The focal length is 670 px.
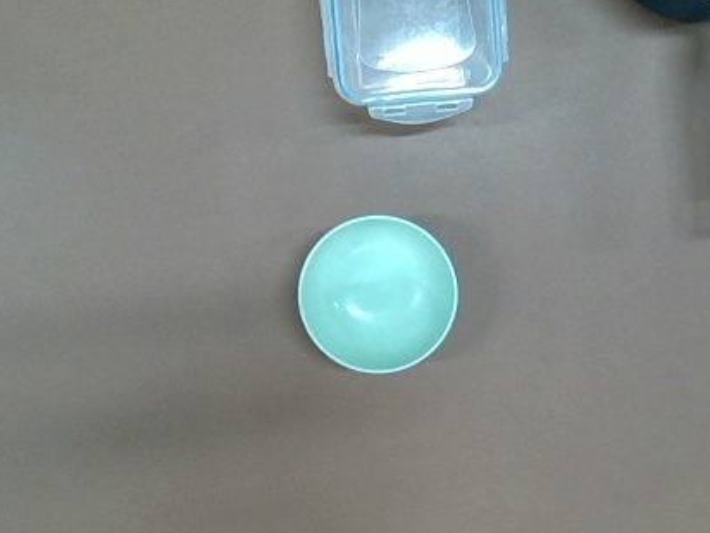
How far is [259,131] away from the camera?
23.58 inches

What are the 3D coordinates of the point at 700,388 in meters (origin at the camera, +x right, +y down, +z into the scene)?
(0.328, 0.116, 0.605)

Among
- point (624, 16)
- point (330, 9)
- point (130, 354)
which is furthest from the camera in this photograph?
point (130, 354)

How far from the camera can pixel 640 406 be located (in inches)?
23.99

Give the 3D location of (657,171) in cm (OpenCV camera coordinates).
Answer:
(27.1, -8.5, 58.7)

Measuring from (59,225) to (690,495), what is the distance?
25.40 inches

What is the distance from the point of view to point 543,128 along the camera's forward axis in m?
0.588

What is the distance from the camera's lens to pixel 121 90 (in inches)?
23.61

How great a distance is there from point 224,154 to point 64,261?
17.6 cm

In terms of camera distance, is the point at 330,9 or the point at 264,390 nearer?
the point at 330,9

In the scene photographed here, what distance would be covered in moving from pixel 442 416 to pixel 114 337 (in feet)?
1.026

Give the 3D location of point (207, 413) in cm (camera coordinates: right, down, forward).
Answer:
(-13.8, 13.8, 62.7)

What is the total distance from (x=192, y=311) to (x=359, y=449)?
0.202m

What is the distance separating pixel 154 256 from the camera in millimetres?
614

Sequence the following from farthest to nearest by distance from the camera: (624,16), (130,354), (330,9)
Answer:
(130,354)
(624,16)
(330,9)

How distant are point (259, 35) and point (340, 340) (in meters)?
0.273

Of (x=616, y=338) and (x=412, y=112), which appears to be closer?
(x=412, y=112)

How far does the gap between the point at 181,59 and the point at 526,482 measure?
497mm

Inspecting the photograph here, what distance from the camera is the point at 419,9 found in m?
0.542

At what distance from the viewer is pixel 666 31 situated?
574 mm

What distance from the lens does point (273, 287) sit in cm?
61.3

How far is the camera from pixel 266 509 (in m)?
0.635
